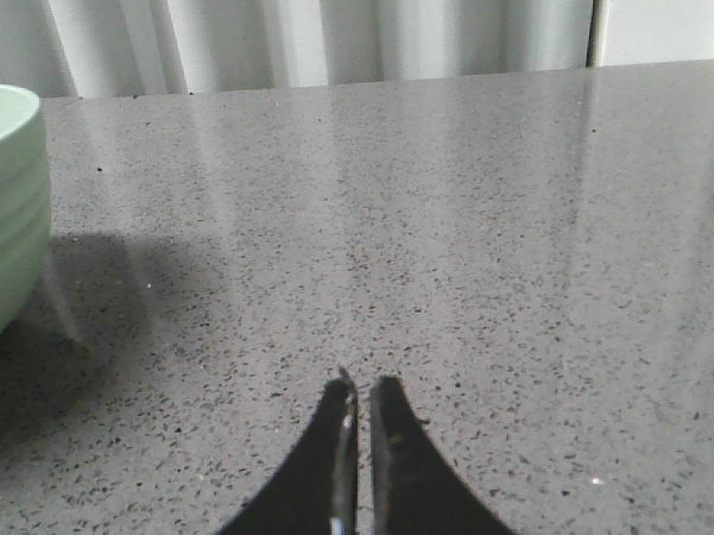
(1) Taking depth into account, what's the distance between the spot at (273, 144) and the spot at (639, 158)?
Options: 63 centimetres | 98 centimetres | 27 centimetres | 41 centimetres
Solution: 27 centimetres
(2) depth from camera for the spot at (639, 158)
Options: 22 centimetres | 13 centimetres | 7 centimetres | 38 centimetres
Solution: 38 centimetres
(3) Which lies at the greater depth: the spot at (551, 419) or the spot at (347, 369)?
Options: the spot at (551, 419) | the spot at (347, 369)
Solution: the spot at (347, 369)
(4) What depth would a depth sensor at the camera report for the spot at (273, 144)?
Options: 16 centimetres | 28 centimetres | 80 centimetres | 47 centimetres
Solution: 47 centimetres
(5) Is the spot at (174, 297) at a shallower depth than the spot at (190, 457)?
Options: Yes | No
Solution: No
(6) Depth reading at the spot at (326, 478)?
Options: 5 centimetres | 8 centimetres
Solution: 8 centimetres
